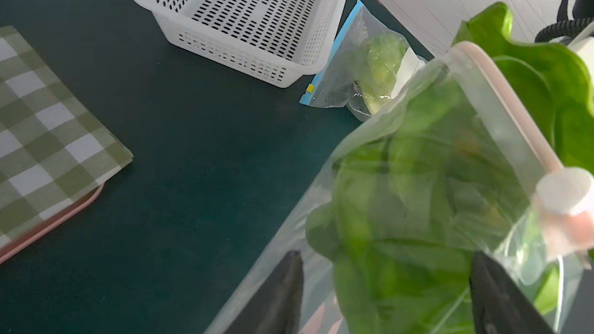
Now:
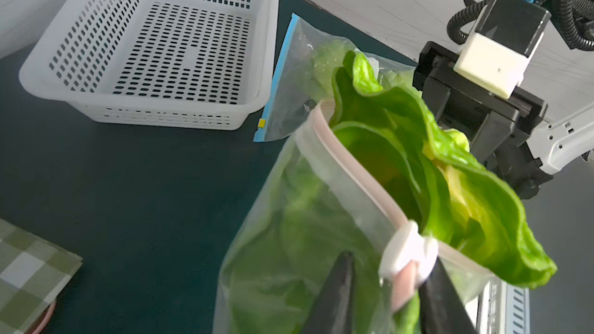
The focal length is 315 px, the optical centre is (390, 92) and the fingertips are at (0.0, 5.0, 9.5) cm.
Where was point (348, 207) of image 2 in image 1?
[496, 137]
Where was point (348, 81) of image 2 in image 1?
[494, 28]
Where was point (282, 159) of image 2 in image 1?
[421, 79]
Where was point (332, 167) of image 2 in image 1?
[485, 94]
